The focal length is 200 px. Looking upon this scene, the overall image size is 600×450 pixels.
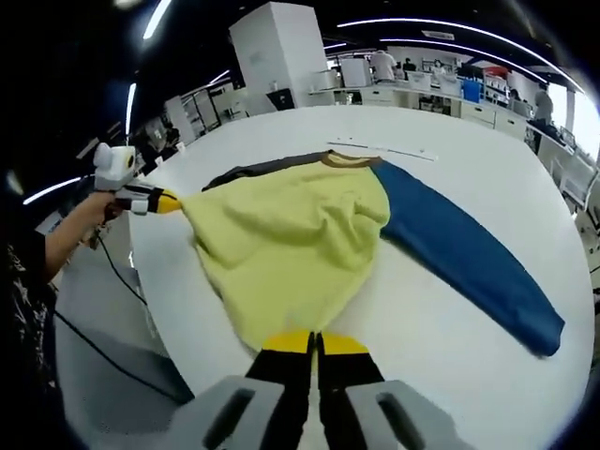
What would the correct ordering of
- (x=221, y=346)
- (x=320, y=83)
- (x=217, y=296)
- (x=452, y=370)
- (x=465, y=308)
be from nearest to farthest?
1. (x=452, y=370)
2. (x=465, y=308)
3. (x=221, y=346)
4. (x=217, y=296)
5. (x=320, y=83)

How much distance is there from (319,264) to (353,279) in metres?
0.045

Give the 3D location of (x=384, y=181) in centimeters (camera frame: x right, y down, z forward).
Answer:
(13.0, -10.2, 31.9)

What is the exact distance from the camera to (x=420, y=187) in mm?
290

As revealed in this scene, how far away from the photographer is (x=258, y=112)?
275.8cm

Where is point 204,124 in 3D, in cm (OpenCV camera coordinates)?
(-346.5, -376.3, 495.6)

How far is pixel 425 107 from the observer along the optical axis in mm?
3238

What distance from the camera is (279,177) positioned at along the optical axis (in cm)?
37.8

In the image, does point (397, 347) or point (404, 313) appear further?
point (404, 313)

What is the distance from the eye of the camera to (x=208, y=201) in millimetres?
307

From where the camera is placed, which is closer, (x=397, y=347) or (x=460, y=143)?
(x=397, y=347)

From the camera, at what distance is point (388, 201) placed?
281 millimetres

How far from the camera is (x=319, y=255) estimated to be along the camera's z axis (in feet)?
0.762

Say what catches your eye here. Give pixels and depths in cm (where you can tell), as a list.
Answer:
- thin pale strip (384, 148): 42.5 cm
- cable (103, 355)
- blue sleeve (459, 254): 19.1 cm

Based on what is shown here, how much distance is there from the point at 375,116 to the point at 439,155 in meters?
0.419

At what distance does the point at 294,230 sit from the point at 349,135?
1.420 ft

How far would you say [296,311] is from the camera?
0.179m

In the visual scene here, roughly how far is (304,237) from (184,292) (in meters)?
0.201
